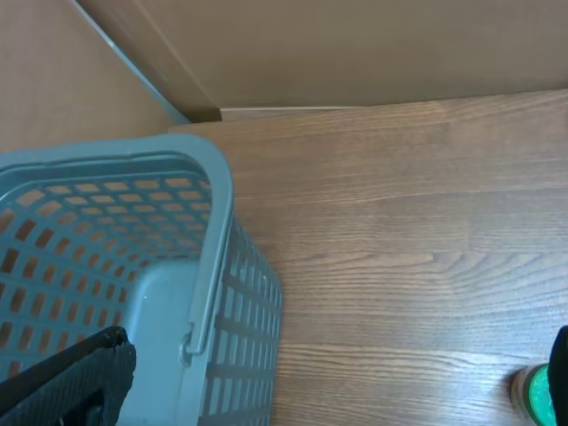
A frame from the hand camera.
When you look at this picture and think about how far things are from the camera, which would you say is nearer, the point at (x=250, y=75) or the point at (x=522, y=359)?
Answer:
It's the point at (x=522, y=359).
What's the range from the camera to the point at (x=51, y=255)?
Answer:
It's roughly 44.4 cm from the lens.
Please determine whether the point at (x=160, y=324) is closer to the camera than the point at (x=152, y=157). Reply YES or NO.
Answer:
NO
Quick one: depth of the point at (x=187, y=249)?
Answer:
It's 55.8 cm away.
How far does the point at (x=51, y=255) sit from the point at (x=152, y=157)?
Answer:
The distance is about 20.6 cm.
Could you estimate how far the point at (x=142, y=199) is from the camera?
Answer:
The camera is 42.6 cm from the point at (x=142, y=199).
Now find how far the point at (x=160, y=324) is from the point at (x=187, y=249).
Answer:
approx 12.4 cm
